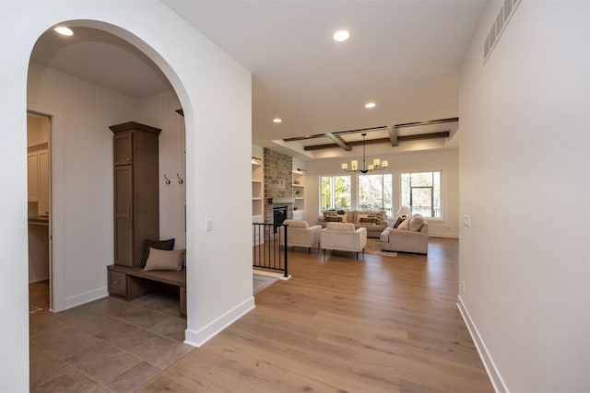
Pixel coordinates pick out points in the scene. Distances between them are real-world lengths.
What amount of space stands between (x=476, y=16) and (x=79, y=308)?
5.03 meters

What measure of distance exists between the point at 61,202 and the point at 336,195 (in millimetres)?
8032

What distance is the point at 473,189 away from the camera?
7.53ft

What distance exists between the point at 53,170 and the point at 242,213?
2.29 meters

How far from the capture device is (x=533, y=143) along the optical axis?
1.25 metres

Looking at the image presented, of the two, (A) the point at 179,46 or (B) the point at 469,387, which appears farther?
(A) the point at 179,46

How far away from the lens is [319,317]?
2.67m

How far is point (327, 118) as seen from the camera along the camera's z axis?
15.4ft

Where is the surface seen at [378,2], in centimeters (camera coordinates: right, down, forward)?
(64, -150, 186)

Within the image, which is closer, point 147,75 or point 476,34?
point 476,34

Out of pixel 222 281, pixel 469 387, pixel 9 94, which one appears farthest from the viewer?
pixel 222 281

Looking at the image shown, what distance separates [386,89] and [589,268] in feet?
10.2

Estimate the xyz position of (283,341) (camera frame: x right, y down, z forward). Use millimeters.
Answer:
(-105, 1332, 2215)

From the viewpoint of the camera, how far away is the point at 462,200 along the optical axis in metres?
2.77

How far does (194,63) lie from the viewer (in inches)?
86.7

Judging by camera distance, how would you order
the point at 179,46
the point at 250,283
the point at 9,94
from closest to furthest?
the point at 9,94
the point at 179,46
the point at 250,283

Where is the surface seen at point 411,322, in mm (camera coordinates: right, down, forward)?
(1226, 1327, 2545)

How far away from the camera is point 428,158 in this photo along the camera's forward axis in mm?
8047

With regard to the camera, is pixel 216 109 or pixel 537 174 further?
pixel 216 109

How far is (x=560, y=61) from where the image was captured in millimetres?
1031

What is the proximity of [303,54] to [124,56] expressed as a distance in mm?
1939

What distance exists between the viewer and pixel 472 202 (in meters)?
2.32

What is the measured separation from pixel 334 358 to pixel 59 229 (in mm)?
3352
